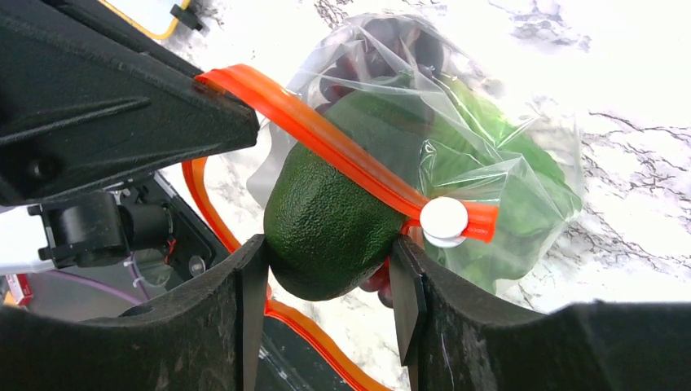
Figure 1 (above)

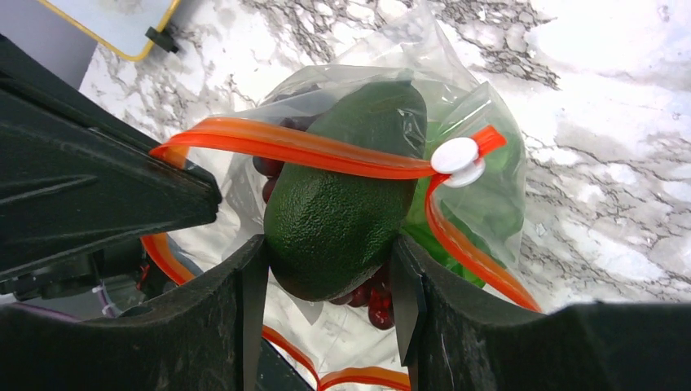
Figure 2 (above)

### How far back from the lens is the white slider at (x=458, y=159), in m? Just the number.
0.120

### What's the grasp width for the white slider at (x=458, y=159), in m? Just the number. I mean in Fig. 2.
0.014

